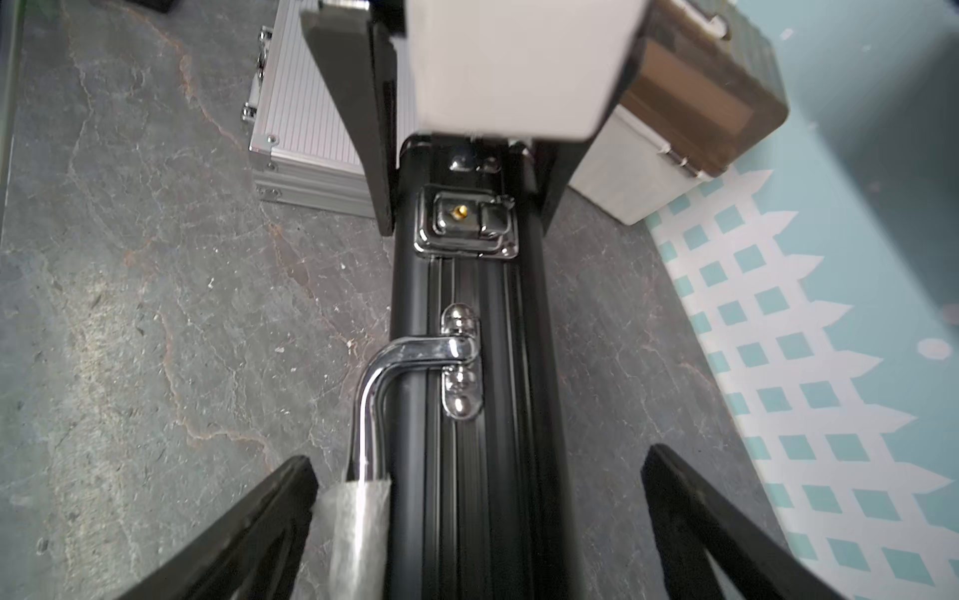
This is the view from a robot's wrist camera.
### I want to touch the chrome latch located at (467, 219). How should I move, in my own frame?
Should be 0.3 cm left, 5.3 cm up and 6.4 cm forward.

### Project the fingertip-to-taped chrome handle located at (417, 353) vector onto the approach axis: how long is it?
That'd be 2.2 cm.

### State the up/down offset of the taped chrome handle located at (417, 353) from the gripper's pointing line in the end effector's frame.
Jog 2.5 cm up.

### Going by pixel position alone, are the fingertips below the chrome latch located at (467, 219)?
Yes.

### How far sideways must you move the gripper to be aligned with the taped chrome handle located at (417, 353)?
About 1.8 cm left, I think.

